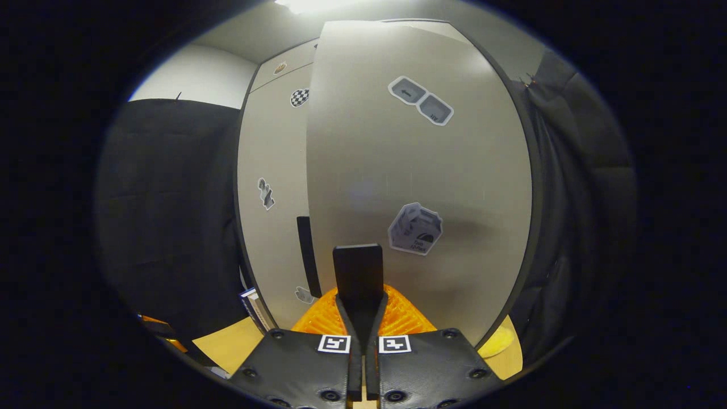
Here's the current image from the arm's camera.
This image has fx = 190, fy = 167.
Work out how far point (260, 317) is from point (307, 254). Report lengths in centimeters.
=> 54.4 cm
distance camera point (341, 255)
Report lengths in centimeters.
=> 11.9 cm
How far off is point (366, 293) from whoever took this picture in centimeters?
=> 11.7 cm
